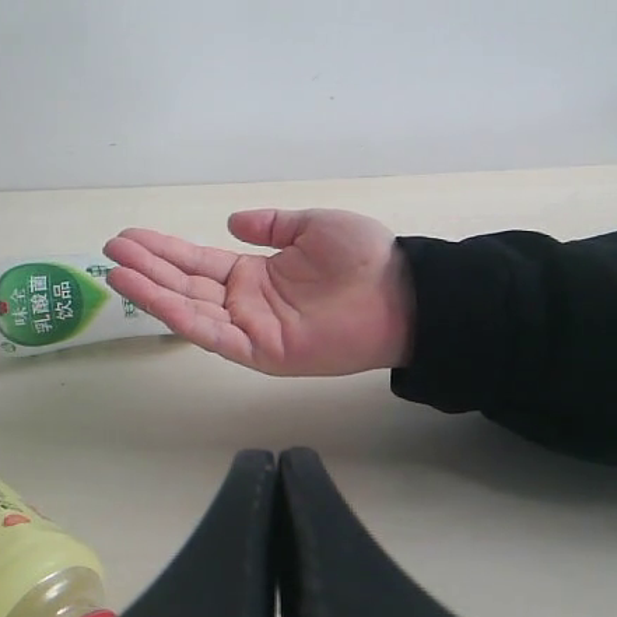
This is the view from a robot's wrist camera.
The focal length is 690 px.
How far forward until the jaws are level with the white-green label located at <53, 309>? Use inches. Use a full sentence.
For the fingertips to be even with the white-green label located at <53, 309>, the arm must advance 11.5 in.

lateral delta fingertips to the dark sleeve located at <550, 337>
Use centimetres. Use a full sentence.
I need to move sideways to line up with the dark sleeve located at <550, 337>, and the move is 11.9 cm right.

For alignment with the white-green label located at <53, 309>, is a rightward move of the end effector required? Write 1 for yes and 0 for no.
0

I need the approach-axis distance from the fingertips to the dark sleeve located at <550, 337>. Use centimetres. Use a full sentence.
Looking down the gripper's axis, the fingertips are behind the dark sleeve located at <550, 337> by 16.6 cm.

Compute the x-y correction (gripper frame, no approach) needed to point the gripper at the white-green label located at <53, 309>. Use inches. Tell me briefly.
Move 5.0 in left and 2.9 in down.

